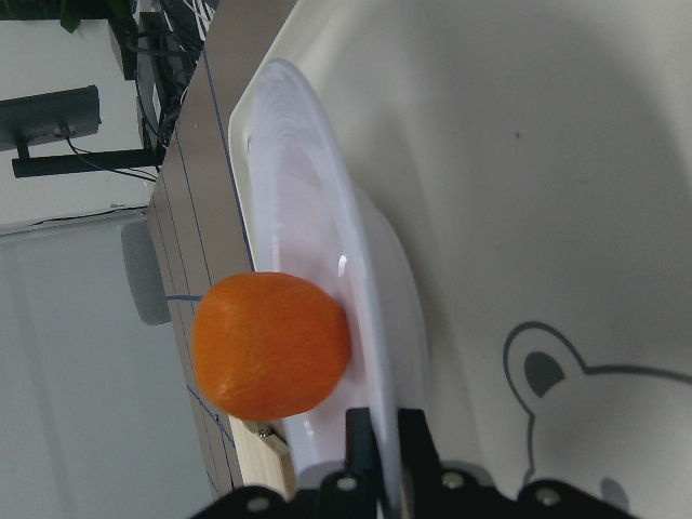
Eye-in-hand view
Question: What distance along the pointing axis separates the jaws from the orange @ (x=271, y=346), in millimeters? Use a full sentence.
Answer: Along the gripper's pointing direction, the orange @ (x=271, y=346) lies ahead of the fingertips by 17 millimeters.

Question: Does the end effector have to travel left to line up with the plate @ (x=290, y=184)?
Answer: yes

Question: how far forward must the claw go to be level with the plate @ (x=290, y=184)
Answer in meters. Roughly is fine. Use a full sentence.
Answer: In the gripper's forward direction, the gap from the tips to the plate @ (x=290, y=184) measures 0.09 meters.

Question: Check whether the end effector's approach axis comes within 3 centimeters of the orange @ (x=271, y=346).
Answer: no

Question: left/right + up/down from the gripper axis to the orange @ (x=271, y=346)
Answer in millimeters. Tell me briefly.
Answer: It's 38 millimeters to the left and 26 millimeters up.

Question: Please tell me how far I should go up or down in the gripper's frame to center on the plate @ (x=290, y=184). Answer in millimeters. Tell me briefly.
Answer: You'd move 84 millimeters up.

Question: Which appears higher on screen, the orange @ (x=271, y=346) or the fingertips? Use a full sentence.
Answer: In the image, the orange @ (x=271, y=346) appears higher than the fingertips.

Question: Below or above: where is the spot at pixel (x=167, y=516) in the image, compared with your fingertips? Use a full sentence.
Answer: The spot at pixel (x=167, y=516) appears below the fingertips in the image.

